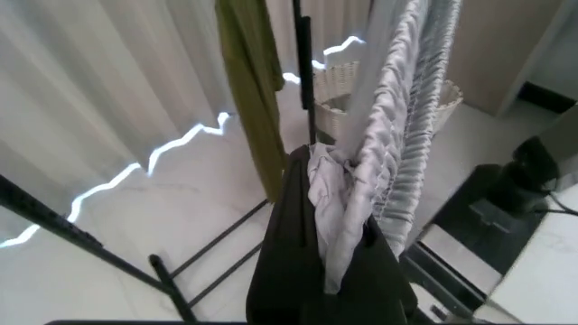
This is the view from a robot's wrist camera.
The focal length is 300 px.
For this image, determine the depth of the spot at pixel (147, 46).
Around 48 in.
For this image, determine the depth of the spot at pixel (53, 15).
Around 38 in.
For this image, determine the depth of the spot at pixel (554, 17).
Around 44 in.
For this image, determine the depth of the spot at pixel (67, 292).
Around 45 in.
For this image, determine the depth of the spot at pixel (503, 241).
Around 22 in.
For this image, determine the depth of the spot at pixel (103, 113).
Around 49 in.
